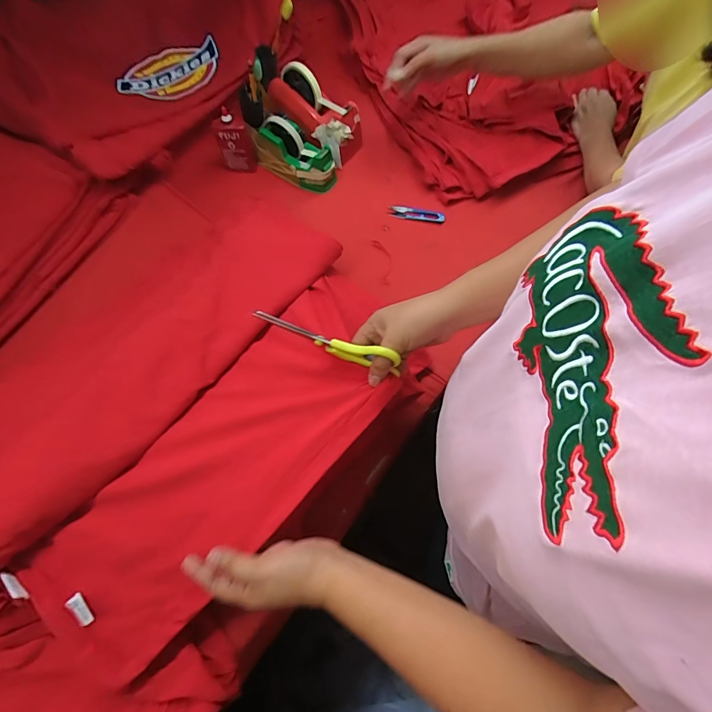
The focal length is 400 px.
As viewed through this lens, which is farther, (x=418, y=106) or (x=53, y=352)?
(x=418, y=106)

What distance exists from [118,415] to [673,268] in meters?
0.545

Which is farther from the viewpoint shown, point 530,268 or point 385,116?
point 385,116

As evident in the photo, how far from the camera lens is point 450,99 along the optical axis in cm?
81.2

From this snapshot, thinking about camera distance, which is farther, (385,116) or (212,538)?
(385,116)

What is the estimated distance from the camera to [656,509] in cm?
17.3

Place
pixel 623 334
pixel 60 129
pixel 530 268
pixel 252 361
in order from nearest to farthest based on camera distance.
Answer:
pixel 623 334 → pixel 530 268 → pixel 252 361 → pixel 60 129

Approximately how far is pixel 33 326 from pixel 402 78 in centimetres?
73.1

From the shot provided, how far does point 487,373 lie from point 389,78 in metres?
0.616

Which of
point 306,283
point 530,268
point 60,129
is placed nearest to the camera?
point 530,268

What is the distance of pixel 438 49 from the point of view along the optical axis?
67.8cm

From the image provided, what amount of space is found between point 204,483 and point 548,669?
367mm

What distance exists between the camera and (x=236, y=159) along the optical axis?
2.436 ft

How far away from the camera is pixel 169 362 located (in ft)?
1.704

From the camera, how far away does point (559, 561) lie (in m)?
0.209

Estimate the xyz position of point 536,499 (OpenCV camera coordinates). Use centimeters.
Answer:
(10.3, 8.2, 22.9)

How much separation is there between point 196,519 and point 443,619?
278 mm

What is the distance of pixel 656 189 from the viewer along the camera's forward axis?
0.230m

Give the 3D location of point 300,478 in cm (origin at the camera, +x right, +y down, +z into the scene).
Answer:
(-6.4, 14.0, 45.9)

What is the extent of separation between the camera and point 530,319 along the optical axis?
0.280m

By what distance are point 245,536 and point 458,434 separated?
25.8cm

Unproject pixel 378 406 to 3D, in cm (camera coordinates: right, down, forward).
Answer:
(2.6, 5.9, 46.8)

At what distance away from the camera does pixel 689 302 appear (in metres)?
0.187
